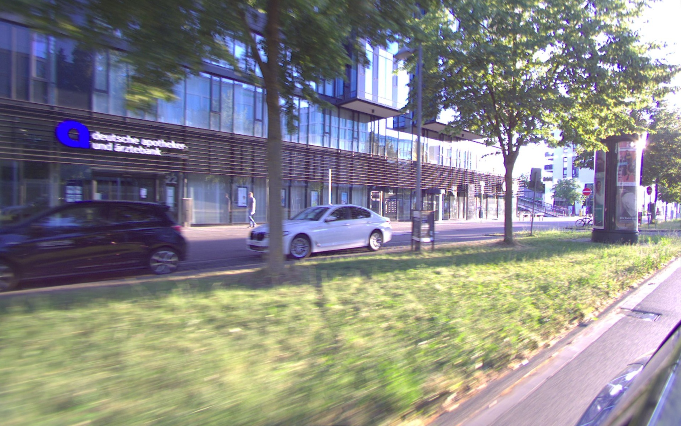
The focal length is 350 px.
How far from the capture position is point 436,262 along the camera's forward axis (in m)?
8.45

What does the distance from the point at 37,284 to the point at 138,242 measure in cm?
166

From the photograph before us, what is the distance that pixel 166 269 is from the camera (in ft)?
22.8

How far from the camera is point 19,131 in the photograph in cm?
1557

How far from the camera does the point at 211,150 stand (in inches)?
759

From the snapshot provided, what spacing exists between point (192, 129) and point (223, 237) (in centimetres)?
719

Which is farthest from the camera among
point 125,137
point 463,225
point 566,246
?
point 463,225

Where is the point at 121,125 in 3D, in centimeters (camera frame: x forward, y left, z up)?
(1594, 970, 364)

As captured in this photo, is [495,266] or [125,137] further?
[125,137]

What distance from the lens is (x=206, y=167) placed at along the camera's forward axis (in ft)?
62.2

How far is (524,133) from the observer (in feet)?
41.4

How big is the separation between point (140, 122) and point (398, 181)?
1903cm

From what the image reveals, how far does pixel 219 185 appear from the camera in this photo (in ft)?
64.5

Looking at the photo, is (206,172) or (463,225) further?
(463,225)

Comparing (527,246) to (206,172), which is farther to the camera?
(206,172)

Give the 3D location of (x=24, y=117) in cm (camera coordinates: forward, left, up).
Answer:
(1383, 1223, 345)

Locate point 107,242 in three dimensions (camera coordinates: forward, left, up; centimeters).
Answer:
(628, 408, -58)

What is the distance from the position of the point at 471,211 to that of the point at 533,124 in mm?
23655

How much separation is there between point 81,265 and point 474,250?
33.1 feet

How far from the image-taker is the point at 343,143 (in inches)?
999

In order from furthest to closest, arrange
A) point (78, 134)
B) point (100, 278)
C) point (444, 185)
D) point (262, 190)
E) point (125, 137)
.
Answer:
point (444, 185) > point (262, 190) > point (125, 137) > point (78, 134) > point (100, 278)

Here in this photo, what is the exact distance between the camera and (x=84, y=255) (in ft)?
20.1

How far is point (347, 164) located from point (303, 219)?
16252 mm
